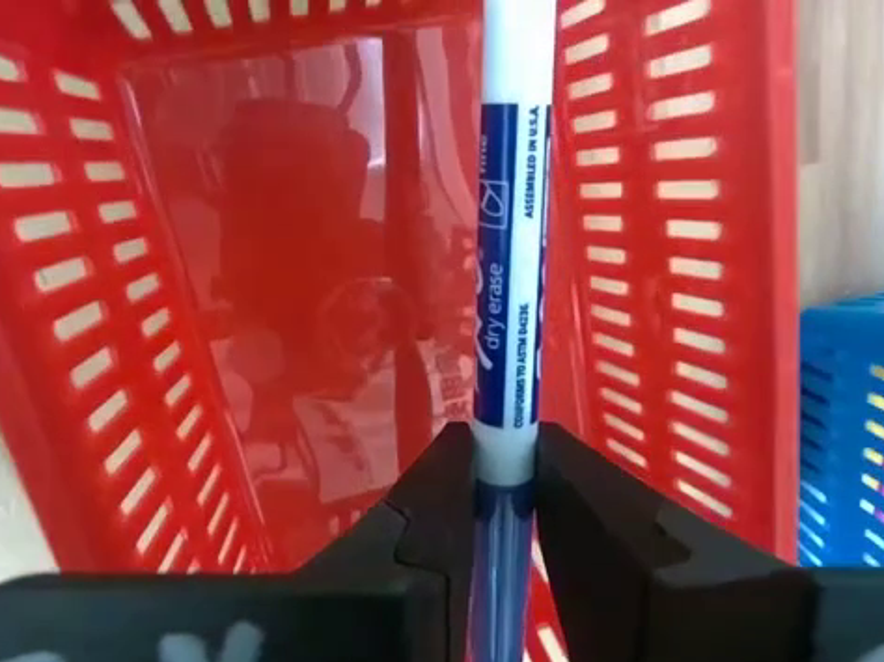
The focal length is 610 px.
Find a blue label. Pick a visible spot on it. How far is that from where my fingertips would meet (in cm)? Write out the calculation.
Where the fingertips would meet: at (502, 441), depth ~ 10.9 cm
Blue label: at (498, 120), depth ~ 8.3 cm
Forward = object depth - fingertip depth = 8.3 - 10.9 = -2.6 cm
Right of the fingertips ~ -0.3 cm
Down from the fingertips ~ -4.9 cm
Straight-line distance = sqrt(forward**2 + right**2 + down**2) = sqrt((-2.6)**2 + (-0.3)**2 + (-4.9)**2) = 5.6 cm
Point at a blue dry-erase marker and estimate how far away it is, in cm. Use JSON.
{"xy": [498, 640], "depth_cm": 10.4}
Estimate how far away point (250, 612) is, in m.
0.036
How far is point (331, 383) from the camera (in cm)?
14.0
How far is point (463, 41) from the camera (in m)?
0.128
